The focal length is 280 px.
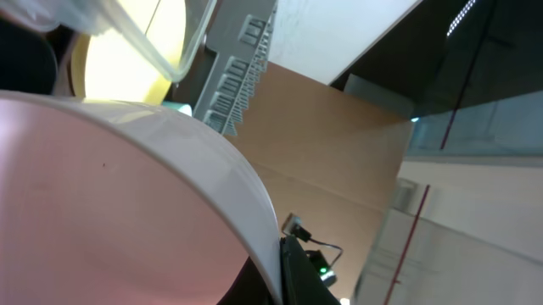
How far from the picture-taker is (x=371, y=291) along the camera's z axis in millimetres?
3289

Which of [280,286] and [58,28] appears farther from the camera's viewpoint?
[58,28]

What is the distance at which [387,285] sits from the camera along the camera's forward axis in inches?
121.72

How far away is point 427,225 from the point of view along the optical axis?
2.566 metres

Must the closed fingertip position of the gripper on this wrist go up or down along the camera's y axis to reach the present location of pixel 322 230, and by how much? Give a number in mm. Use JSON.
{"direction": "down", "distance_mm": 285}

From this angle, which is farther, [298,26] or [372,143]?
[372,143]

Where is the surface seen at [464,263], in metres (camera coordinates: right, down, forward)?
(1.505, 0.875, 2.149)

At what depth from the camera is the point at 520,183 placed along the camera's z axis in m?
1.590

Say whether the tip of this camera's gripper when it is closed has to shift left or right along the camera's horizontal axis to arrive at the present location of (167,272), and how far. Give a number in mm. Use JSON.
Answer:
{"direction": "left", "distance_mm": 55}

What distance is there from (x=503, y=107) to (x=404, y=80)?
3.976 ft

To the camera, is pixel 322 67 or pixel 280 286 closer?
pixel 280 286

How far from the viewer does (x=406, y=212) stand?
9.483ft

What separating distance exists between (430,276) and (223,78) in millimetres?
2836

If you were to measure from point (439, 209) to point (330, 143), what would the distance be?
6.001 feet

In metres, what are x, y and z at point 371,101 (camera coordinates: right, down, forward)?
(0.413, -0.220, 1.165)

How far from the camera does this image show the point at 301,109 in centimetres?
112.4

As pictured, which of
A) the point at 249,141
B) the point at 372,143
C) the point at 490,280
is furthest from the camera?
the point at 490,280

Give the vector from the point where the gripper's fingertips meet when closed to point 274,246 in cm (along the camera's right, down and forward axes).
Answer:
(0.1, -0.6, -1.4)

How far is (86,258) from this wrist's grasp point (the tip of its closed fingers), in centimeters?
10.1

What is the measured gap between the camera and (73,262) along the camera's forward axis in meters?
0.131

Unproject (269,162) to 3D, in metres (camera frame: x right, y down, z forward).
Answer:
(-0.017, 0.037, 1.107)

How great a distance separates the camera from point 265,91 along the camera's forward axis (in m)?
1.105

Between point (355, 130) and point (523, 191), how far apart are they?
123.9 centimetres

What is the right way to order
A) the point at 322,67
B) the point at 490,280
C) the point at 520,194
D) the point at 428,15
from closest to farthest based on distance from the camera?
the point at 428,15 → the point at 322,67 → the point at 520,194 → the point at 490,280

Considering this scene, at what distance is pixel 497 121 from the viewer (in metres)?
1.762

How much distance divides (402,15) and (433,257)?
249.9 centimetres

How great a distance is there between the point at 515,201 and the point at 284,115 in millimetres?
1596
